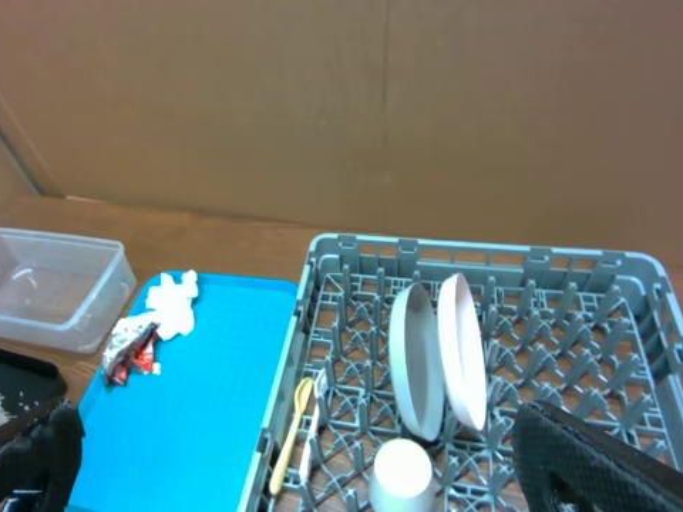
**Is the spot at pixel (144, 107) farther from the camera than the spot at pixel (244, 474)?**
Yes

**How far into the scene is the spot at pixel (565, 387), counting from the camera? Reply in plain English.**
It's roughly 64.5 centimetres from the lens.

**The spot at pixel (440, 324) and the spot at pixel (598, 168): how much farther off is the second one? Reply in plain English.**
I'd say 18.1 centimetres.

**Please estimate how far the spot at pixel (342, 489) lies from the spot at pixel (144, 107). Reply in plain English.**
Estimated: 70.0 centimetres.

